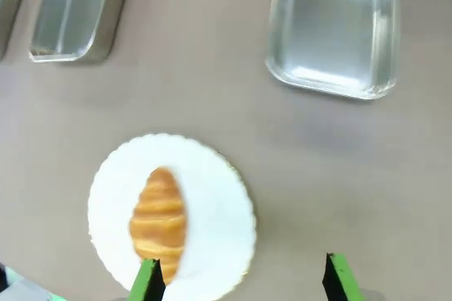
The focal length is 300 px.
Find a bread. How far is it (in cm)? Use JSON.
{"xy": [157, 223], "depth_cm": 32.7}
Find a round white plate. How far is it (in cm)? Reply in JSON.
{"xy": [216, 257], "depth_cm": 34.6}
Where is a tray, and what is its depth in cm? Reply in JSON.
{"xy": [77, 20], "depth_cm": 35.7}
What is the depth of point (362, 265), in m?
0.32
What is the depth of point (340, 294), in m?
0.11
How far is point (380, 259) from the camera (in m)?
0.32
